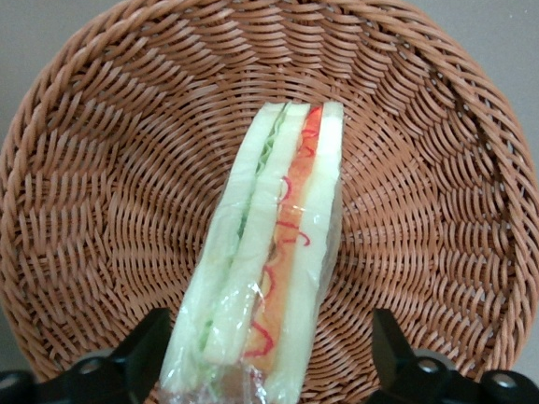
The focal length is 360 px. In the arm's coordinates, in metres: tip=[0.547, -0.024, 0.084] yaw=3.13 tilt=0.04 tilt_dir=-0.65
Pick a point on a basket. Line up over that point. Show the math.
Basket: at (129, 127)
Where the gripper would land: (274, 315)
Gap right in the picture ≈ -0.096 m
Gap up in the picture ≈ 0.088 m
Picture right, in the arm's axes = (cos(yaw), sin(yaw)) = (cos(3.13), sin(3.13)) = (-1.000, 0.012)
Picture up, in the arm's axes = (-sin(yaw), cos(yaw)) = (-0.012, -1.000)
Move = gap right · picture right + gap up · picture up = -0.096 · (-1.000, 0.012) + 0.088 · (-0.012, -1.000) = (0.095, -0.089) m
Goal = tip + move = (0.547, -0.024) + (0.095, -0.089) = (0.642, -0.113) m
Distance to move = √(0.095² + (-0.089)²) = 0.130 m
Already lined up (within 0.02 m)? 0.130 ≥ 0.02, so no
